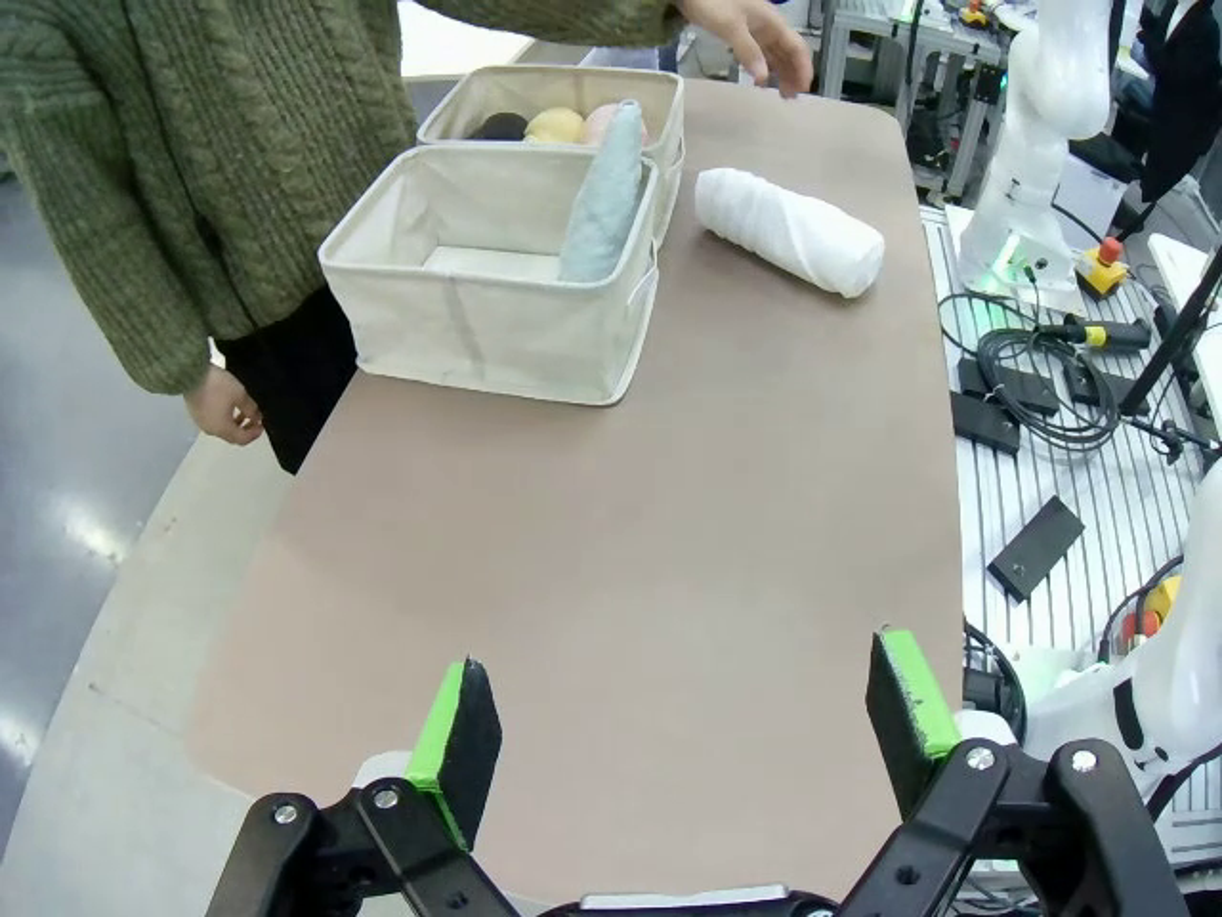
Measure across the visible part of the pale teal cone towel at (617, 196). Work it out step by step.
Actual span ≈ 5.3 cm
Opposite edges: (583, 185), (638, 203)
Span in the image = √((638 - 583)² + (203 - 185)²) = 58 px
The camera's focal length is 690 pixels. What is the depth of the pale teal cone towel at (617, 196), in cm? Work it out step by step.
Distance from the camera = focal length · actual span / span in the image = 690 · 5.3 / 58 = 63.1 cm
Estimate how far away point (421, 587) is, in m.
0.533
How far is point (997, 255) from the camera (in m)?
0.939
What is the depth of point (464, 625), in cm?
51.3
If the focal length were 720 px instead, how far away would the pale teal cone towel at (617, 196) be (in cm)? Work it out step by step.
Distance from the camera = focal length · actual span / span in the image = 720 · 5.3 / 58 = 65.8 cm
